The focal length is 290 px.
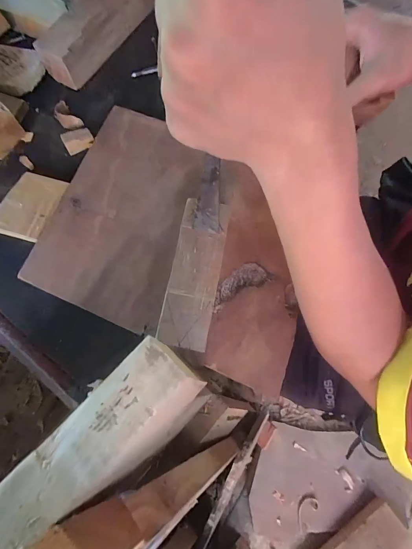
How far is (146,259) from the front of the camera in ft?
0.915

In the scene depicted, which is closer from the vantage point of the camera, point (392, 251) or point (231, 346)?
point (231, 346)

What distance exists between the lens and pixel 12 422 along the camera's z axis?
900mm

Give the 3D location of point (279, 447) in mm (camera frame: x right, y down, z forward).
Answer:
(215, 509, 858)

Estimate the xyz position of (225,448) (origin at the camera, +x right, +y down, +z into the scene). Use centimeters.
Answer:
(4.1, 37.1, 62.2)

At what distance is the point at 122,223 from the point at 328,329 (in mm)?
212

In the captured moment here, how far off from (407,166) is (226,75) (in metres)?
0.579

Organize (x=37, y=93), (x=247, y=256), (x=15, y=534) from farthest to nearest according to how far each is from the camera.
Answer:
(x=37, y=93) > (x=247, y=256) > (x=15, y=534)

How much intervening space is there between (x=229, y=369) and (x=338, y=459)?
85.1cm

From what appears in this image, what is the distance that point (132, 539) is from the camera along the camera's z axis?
188mm

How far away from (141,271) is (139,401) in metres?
0.130

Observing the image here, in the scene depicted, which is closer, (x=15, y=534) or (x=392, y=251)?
(x=15, y=534)

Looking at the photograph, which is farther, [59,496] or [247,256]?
[247,256]

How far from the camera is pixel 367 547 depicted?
77.3 centimetres

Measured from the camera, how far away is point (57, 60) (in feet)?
1.071

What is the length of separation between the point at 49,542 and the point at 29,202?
280mm

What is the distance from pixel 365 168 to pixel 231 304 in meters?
1.259

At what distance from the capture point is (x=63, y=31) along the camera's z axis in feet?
1.089

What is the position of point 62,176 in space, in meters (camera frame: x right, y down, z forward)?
(-0.160, -0.109, 0.327)

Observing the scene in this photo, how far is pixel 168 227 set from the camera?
0.941ft

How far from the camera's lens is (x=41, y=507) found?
15.7 centimetres

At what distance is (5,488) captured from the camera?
0.161 m

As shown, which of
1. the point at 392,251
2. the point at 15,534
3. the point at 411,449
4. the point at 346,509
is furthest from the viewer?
the point at 346,509
